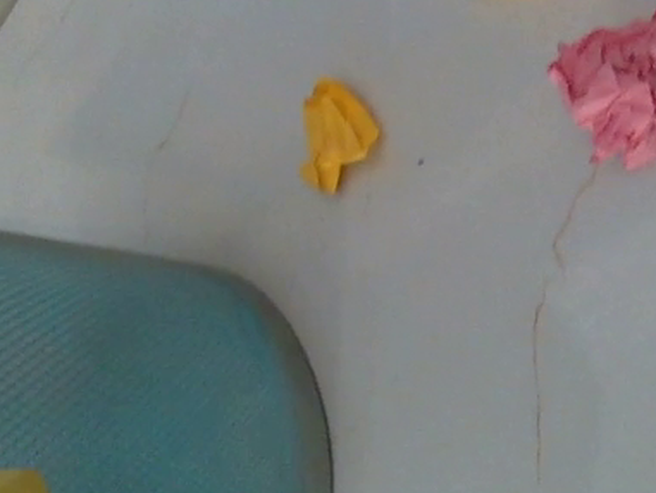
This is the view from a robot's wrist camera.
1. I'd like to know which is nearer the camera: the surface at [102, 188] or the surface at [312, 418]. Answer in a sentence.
The surface at [312, 418] is nearer the lens.
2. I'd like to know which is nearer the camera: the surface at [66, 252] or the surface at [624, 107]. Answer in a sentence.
The surface at [624, 107] is nearer the lens.
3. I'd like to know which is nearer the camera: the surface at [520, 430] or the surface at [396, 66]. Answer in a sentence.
The surface at [520, 430] is nearer the lens.
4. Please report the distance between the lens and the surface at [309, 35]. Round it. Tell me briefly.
About 34 cm.
